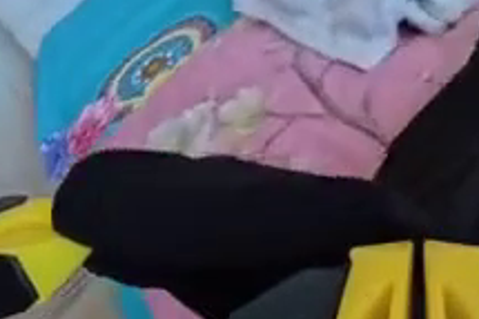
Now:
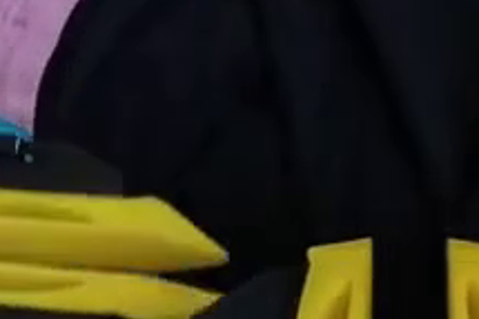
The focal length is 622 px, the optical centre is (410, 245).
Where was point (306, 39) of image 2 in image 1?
out of view
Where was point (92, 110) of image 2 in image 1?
out of view
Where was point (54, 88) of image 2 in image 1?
out of view
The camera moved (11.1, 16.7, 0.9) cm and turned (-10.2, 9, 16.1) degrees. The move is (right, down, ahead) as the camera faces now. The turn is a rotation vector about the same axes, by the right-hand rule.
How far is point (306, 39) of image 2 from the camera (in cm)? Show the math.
In image 1: out of view, so can't triangulate
Depth by eye ≈ 24.7 cm
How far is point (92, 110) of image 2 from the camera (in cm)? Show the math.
In image 1: out of view, so can't triangulate
Depth by eye ≈ 29.3 cm
